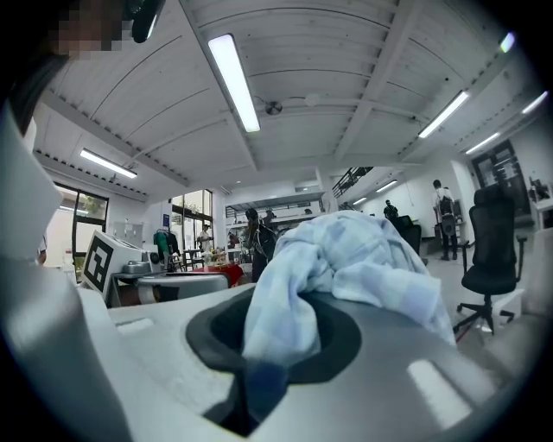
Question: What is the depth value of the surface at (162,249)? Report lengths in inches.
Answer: The estimated depth of the surface at (162,249) from the camera is 136.7 in.

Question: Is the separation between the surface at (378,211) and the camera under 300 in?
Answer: Yep

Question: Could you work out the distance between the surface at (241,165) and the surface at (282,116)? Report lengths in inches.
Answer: The surface at (241,165) and the surface at (282,116) are 61.2 in apart.

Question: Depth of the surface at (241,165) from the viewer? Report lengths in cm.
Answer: From the viewpoint of this photo, the surface at (241,165) is 294.6 cm away.

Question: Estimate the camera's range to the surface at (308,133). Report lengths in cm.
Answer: The distance between the lens and the surface at (308,133) is 217.1 cm.

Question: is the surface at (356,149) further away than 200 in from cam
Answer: Nope

